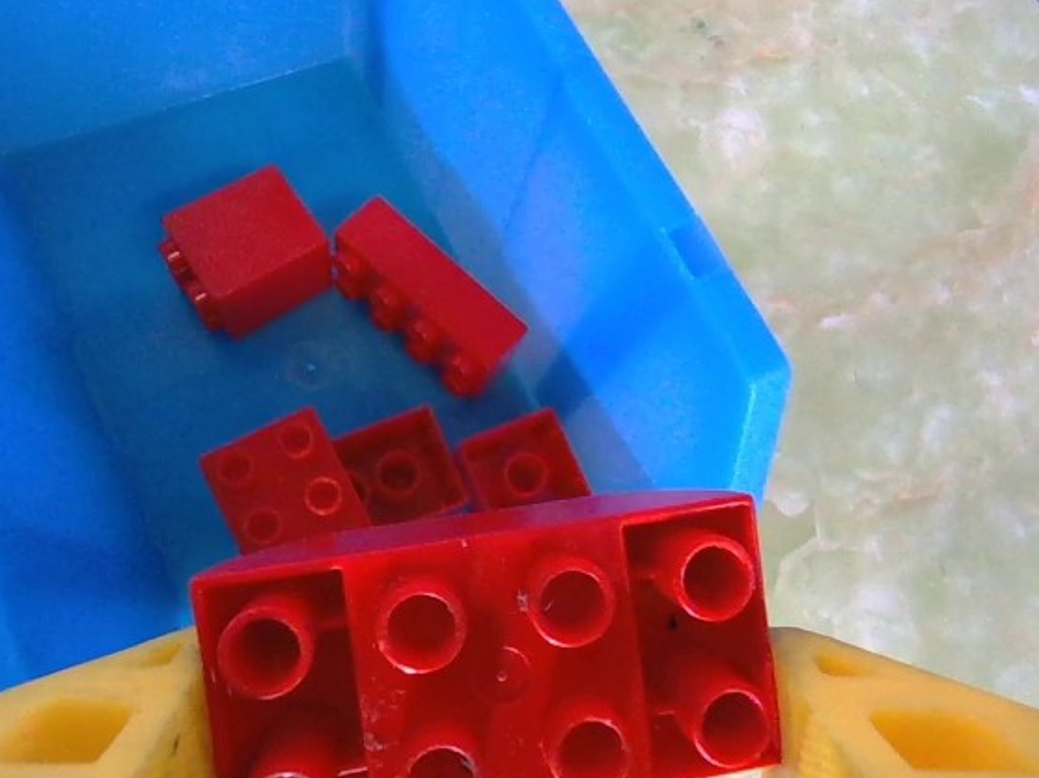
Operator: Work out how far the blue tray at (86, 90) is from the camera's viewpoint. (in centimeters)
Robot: That's 23.8 cm.
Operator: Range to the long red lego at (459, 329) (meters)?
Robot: Depth: 0.220 m.
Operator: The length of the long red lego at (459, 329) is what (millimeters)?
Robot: 64 mm end to end.
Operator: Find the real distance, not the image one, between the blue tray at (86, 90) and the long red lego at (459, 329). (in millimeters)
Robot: Roughly 148 mm in a straight line.
